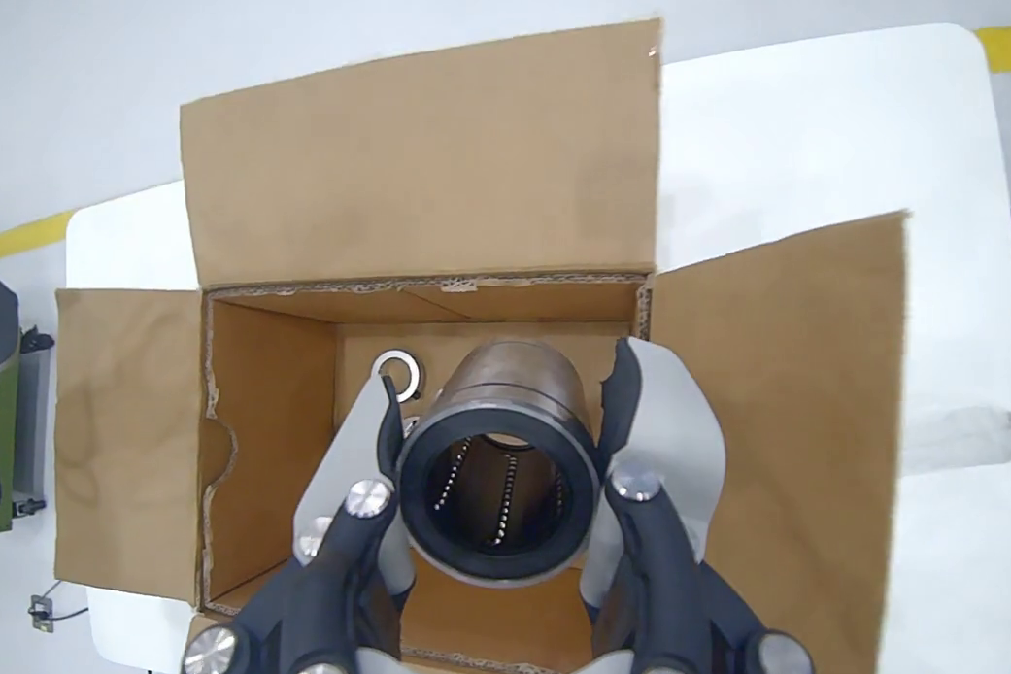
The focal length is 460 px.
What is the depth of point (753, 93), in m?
0.371
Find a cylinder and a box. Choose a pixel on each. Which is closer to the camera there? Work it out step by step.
Cylinder: pixel (474, 474), depth ≈ 12.6 cm
Box: pixel (435, 203), depth ≈ 25.6 cm
Comparison: 12.6 < 25.6
Closer to the camera: cylinder
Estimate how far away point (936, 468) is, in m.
0.339
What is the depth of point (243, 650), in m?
0.065
